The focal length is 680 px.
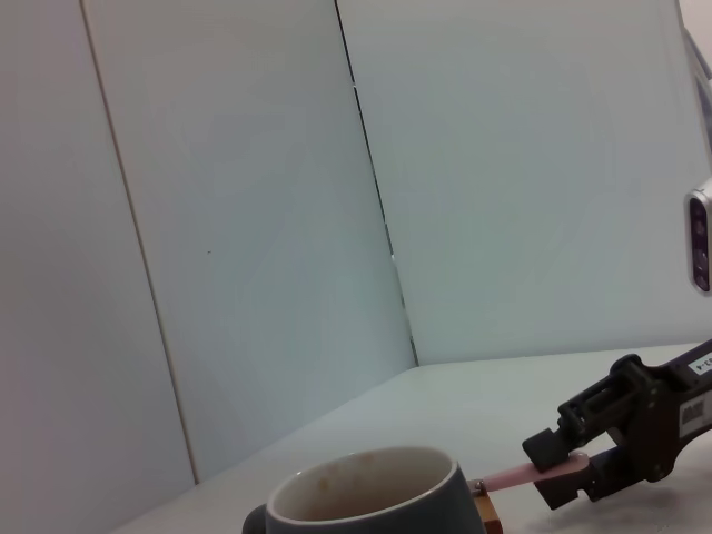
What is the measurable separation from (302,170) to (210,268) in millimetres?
203

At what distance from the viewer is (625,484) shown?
0.404 meters

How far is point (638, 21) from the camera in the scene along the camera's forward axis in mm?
718

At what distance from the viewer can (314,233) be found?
0.837 m

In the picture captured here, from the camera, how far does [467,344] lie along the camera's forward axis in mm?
921

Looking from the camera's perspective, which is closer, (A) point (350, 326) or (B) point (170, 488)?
(B) point (170, 488)

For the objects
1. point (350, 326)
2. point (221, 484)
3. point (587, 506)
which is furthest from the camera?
point (350, 326)

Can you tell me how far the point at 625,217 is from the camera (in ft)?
2.508

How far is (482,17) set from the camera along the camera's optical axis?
821 mm

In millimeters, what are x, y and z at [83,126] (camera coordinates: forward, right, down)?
(603, -233, -127)

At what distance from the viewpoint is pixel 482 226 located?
87.5 cm

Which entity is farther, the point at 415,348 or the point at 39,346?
the point at 415,348

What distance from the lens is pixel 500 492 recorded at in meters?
0.461

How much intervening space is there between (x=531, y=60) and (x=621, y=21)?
0.104 meters

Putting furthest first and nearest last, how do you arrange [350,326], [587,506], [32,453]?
[350,326], [32,453], [587,506]

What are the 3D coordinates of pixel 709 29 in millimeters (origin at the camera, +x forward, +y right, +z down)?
(708, 374, -250)

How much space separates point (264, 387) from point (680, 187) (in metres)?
0.492

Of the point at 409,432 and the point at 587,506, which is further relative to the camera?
the point at 409,432

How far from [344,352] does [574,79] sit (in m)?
0.419

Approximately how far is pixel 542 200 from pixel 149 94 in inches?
18.20

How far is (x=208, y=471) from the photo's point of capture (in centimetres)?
65.7

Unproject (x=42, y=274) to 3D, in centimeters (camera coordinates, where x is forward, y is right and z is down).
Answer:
(55.4, -24.7, 0.4)

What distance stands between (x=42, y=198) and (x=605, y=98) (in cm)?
58.2
